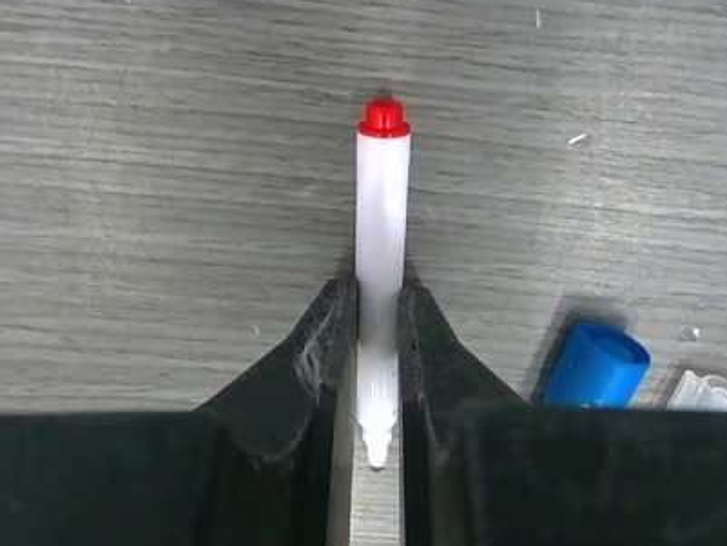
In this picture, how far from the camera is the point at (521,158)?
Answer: That's 13.7 centimetres.
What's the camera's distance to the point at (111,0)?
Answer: 12.4 centimetres from the camera.
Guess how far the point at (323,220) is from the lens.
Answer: I'd estimate 14.3 centimetres.
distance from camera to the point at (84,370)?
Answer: That's 16.1 centimetres.
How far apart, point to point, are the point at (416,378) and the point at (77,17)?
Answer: About 8.9 centimetres.
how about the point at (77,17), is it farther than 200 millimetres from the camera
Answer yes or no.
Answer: No
